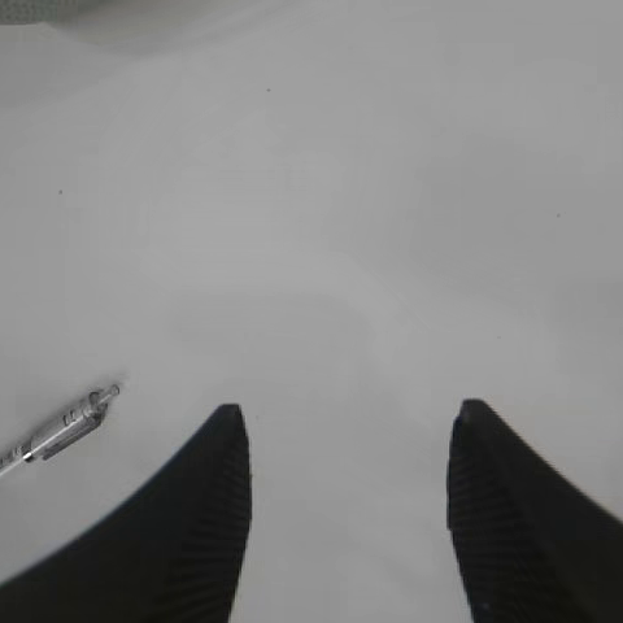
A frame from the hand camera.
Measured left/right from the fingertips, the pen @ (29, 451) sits 6 inches to the left.
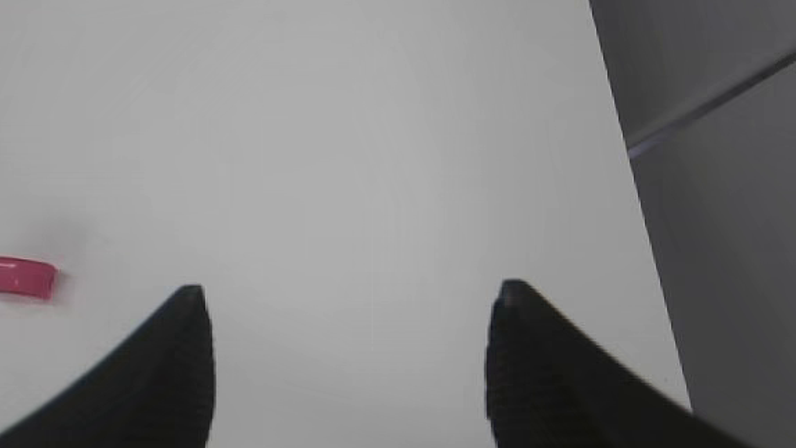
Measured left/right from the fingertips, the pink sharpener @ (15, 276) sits 7 inches to the left.
